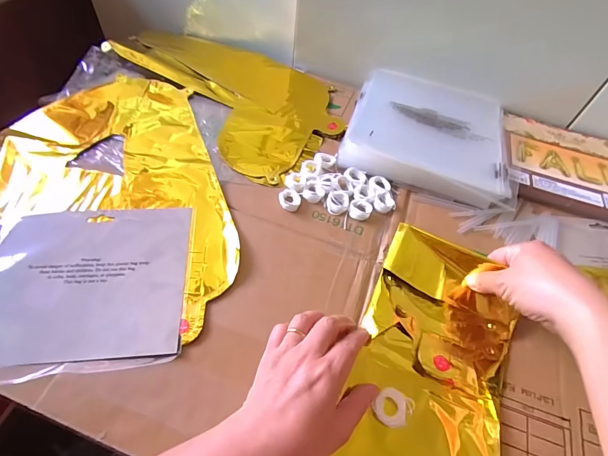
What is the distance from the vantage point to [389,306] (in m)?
0.364

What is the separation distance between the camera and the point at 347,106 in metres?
0.582

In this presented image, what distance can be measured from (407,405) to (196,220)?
0.287 metres

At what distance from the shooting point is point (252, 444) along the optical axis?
248 millimetres

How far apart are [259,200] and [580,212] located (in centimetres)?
41.9

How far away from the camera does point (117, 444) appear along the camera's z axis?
0.289 metres

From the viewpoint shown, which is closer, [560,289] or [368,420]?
[560,289]

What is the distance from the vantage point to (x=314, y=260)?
401mm

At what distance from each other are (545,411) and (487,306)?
4.03 inches

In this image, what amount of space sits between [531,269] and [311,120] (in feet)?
1.165

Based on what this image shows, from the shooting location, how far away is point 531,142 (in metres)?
0.534

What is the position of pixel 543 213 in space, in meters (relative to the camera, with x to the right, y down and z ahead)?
(0.315, -0.019, 0.474)

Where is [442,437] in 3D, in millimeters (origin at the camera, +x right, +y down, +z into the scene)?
(118, 179, 309)

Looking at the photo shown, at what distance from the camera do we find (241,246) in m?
0.395

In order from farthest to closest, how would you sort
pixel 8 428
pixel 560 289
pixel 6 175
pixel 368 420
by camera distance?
pixel 8 428, pixel 6 175, pixel 368 420, pixel 560 289

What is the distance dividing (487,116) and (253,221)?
402 mm

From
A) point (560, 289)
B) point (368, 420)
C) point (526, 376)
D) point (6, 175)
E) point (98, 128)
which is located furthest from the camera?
point (98, 128)

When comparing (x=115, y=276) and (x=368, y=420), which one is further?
(x=115, y=276)

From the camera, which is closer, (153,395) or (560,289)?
(560,289)

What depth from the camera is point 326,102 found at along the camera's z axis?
1.887 feet

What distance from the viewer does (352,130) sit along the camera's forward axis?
0.492 metres

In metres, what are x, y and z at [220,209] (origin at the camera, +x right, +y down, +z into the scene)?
(-0.098, -0.022, 0.421)

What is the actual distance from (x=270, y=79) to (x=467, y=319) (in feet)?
1.818
